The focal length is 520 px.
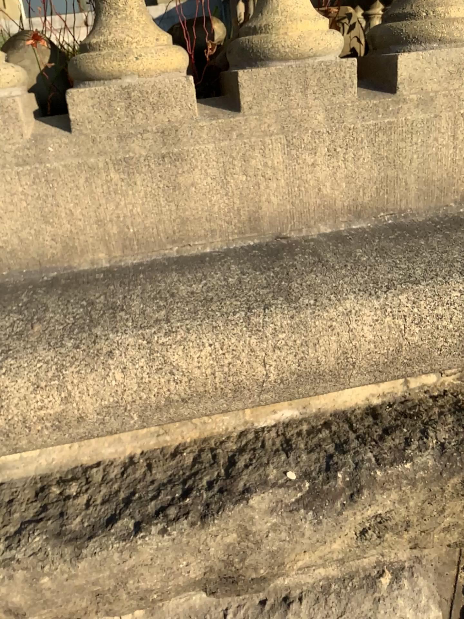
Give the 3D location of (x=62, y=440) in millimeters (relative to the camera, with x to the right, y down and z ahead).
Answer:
(-214, 174, 659)

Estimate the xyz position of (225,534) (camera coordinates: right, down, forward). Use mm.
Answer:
(-9, 340, 761)

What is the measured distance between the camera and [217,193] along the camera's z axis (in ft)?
2.69

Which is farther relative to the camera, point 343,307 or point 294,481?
point 294,481

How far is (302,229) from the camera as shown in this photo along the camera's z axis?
0.88 meters

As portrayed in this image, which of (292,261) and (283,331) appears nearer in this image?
(283,331)

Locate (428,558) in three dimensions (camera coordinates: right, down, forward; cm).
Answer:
(41, 53, 108)

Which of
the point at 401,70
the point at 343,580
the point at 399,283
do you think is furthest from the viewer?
the point at 343,580

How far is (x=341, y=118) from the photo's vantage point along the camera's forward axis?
82 cm

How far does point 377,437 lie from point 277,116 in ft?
1.72

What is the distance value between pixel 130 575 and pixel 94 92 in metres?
0.70

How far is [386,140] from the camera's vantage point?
84cm

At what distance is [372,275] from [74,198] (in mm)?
455

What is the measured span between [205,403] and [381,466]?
0.98 feet

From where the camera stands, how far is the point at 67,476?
800 millimetres

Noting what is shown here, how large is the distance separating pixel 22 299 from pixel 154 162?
28cm

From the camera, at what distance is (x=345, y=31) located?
1.07m

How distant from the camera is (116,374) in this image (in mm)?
644

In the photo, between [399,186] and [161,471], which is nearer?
[161,471]

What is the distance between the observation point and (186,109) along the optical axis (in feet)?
2.59

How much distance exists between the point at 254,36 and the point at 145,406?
1.91ft

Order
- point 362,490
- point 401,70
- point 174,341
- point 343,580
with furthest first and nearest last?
point 343,580 > point 401,70 > point 362,490 > point 174,341

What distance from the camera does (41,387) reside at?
2.08 feet
